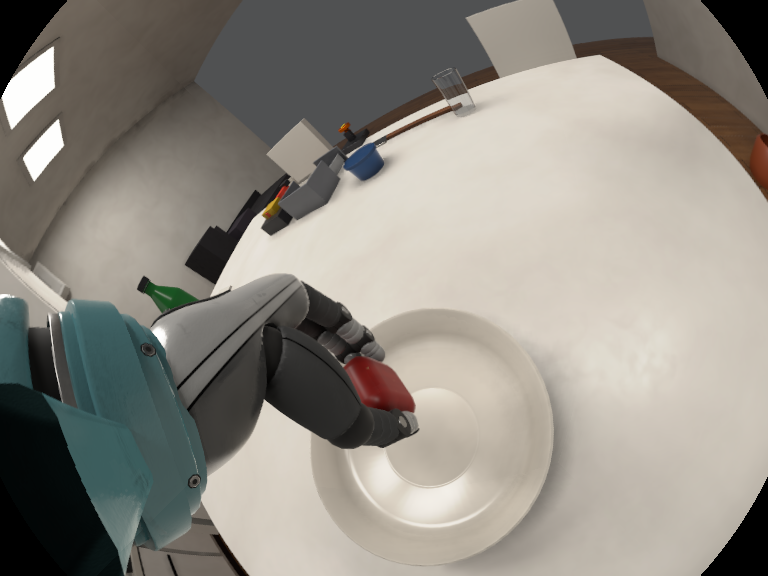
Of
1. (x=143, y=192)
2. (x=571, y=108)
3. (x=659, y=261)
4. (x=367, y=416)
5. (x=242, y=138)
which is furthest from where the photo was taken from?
(x=242, y=138)

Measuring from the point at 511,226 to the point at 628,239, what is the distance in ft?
0.497

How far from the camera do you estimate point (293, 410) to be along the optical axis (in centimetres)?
7.8

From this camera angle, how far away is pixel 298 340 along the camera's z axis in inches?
3.26

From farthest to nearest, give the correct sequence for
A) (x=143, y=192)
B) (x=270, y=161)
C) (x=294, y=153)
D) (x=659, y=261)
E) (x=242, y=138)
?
(x=270, y=161), (x=242, y=138), (x=143, y=192), (x=294, y=153), (x=659, y=261)

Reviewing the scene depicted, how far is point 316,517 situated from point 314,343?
322 millimetres

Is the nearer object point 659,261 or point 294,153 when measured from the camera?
point 659,261

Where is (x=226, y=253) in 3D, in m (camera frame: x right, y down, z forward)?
(-1.552, -0.340, 2.201)

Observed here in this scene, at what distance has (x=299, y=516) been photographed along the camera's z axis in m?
0.246

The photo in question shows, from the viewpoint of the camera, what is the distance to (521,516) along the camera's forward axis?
4.06 inches

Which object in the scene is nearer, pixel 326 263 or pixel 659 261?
pixel 659 261

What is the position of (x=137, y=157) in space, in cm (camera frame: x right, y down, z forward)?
(-324.1, -171.6, 195.3)

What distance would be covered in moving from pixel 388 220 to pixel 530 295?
0.994 feet

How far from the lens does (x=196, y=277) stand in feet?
8.867

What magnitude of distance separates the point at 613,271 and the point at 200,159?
427.0cm

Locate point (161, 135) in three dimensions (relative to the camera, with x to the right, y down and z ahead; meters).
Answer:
(-3.123, -2.141, 2.193)

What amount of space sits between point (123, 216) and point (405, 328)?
144.91 inches

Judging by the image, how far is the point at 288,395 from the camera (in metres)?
0.075

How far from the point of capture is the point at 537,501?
13.4 cm

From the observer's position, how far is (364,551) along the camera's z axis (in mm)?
179

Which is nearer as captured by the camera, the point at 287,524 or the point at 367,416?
the point at 367,416

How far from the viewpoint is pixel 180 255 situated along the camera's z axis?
8.331 ft

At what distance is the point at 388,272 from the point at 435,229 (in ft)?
0.320
